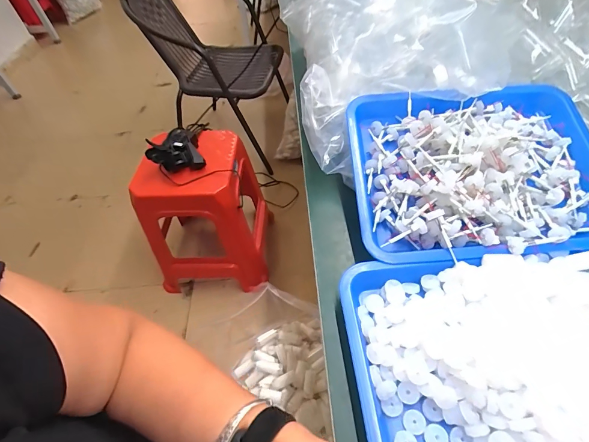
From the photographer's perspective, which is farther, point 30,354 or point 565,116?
point 565,116

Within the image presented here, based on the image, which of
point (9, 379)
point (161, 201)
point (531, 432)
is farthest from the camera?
point (161, 201)

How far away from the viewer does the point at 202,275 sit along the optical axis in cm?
116.2

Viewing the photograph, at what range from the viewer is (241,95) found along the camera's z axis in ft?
4.607

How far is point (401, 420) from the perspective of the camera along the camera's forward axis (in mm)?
326

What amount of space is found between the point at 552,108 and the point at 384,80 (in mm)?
245

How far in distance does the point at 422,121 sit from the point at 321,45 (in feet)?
0.908

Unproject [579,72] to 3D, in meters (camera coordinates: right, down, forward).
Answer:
(0.467, -0.244, 0.550)

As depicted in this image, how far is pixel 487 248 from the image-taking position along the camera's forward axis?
1.305ft

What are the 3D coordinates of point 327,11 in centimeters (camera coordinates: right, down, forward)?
(5.8, -37.3, 59.5)

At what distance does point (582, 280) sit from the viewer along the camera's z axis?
0.374m

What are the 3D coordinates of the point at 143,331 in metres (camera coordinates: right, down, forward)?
(-0.135, 0.099, 0.302)

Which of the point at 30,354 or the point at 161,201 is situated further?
the point at 161,201

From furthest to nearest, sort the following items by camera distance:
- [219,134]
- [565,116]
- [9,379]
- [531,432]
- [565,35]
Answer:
[219,134]
[565,35]
[565,116]
[531,432]
[9,379]

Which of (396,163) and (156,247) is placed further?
(156,247)

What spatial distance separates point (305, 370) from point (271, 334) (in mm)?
109

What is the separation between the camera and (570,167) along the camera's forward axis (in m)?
0.451

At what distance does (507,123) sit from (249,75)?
1.445 metres

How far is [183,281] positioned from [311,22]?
0.969 meters

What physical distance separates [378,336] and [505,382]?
0.116 metres

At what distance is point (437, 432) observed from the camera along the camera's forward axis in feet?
1.034

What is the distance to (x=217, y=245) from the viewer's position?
1474 millimetres

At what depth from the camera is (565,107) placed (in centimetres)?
48.1
